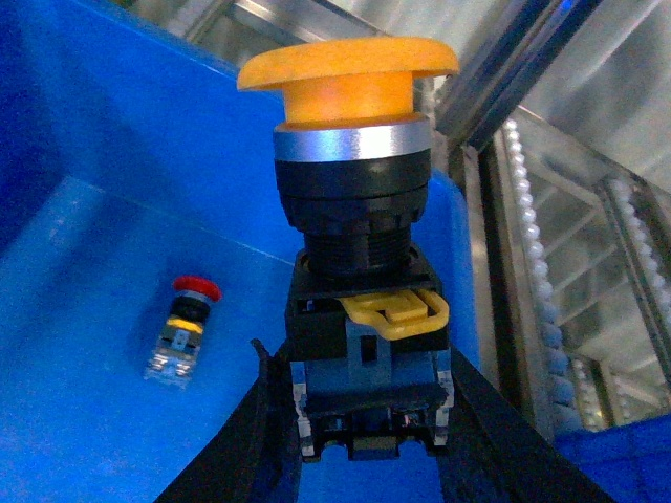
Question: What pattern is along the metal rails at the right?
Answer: A row of round bumps

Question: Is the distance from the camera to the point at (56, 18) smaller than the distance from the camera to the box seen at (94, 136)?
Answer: Yes.

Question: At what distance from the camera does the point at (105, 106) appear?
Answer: 308 mm.

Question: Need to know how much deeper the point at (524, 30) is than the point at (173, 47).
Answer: 379 mm.

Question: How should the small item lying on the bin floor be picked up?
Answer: Grip it gently across its sides

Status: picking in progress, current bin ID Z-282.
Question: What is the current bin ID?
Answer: Z-282

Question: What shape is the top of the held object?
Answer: It is a wide, rounded mushroom-like cap.

